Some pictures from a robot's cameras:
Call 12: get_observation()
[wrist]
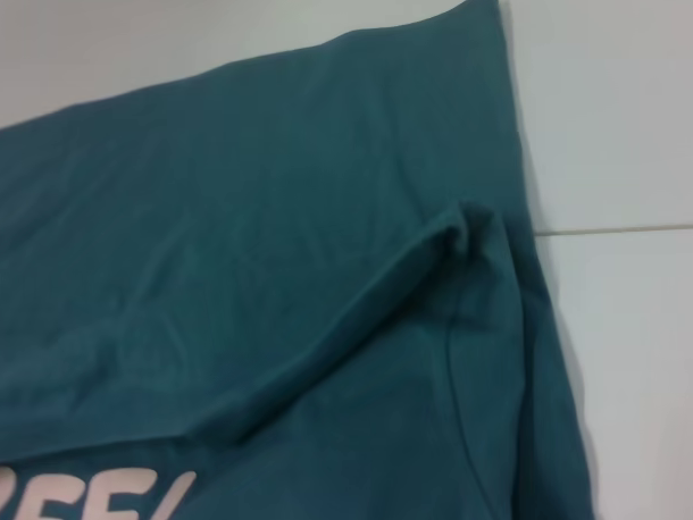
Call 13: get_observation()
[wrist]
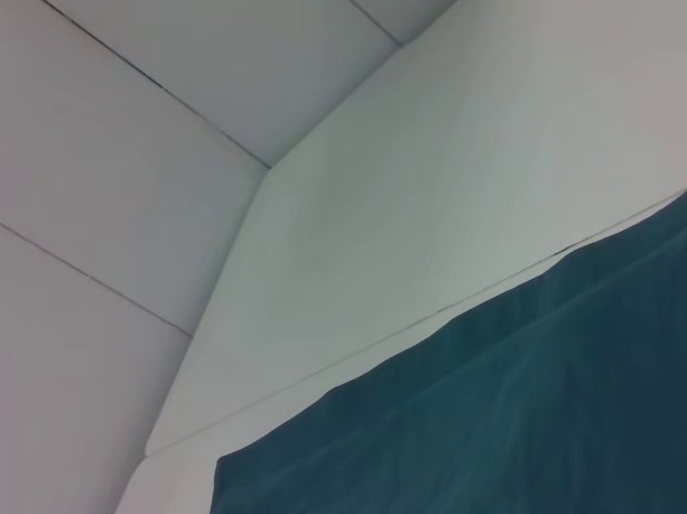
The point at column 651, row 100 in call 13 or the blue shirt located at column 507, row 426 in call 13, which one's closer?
the blue shirt located at column 507, row 426 in call 13
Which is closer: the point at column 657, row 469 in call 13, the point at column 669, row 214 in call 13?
the point at column 657, row 469 in call 13
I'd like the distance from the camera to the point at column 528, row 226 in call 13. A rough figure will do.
approx. 51 centimeters
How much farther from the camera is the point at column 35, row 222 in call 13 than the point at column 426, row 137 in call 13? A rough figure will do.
approx. 25 centimeters
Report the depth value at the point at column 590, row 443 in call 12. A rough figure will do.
approx. 28 centimeters
